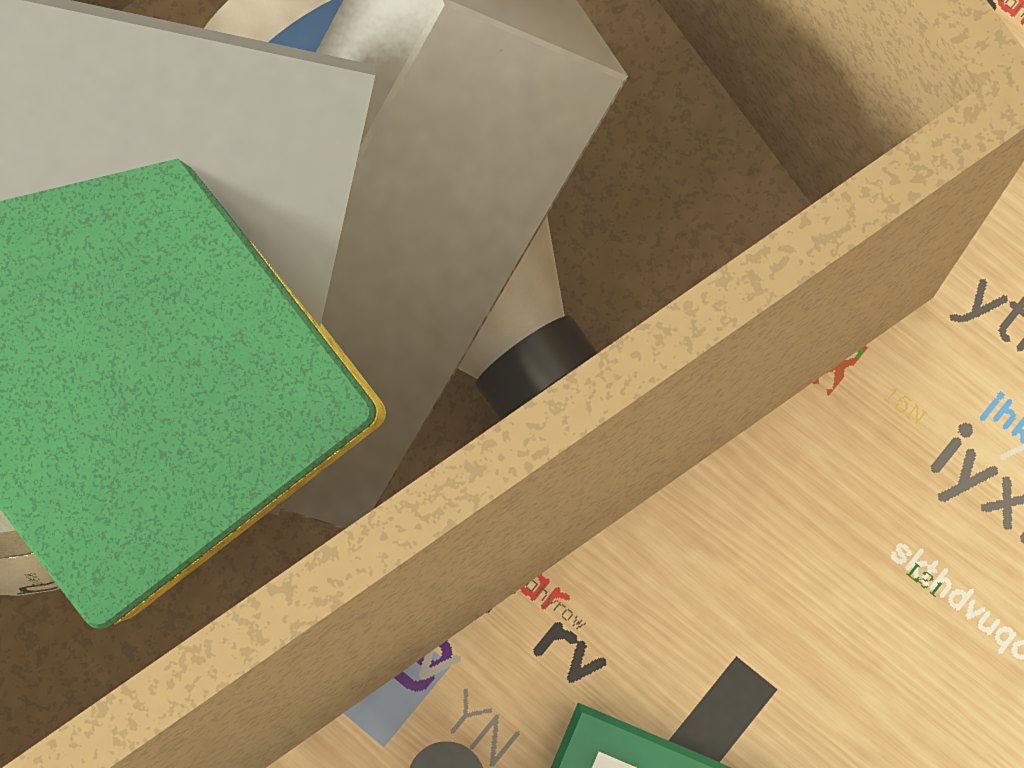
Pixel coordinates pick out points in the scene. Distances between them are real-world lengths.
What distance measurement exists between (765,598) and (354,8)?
18.9 centimetres

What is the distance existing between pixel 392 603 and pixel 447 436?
0.137 m

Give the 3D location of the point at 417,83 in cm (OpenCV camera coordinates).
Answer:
(-2.0, -6.4, 53.3)

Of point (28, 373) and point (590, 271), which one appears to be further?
point (590, 271)

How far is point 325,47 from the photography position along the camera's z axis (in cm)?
57.4

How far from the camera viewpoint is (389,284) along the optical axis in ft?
1.829

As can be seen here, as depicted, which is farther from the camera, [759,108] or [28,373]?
[759,108]

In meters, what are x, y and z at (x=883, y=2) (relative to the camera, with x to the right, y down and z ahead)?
(0.076, -0.078, 0.513)

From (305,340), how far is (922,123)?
14.3 centimetres

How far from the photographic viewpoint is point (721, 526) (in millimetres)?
648

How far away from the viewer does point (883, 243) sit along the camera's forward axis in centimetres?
50.8

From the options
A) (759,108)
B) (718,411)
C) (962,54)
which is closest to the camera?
(962,54)

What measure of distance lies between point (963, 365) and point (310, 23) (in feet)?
0.625

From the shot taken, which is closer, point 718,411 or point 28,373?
point 28,373

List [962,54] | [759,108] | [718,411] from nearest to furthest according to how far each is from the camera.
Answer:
[962,54], [718,411], [759,108]

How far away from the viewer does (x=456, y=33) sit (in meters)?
0.529

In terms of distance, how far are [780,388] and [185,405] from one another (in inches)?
7.05

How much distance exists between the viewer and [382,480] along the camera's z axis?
58.5 centimetres

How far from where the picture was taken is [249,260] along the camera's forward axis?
49.7cm

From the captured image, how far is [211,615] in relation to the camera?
0.642m

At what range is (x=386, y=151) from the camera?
1.770ft

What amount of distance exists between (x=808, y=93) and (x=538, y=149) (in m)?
0.085

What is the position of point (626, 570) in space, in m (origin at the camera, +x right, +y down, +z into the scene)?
(0.029, 0.048, 0.646)
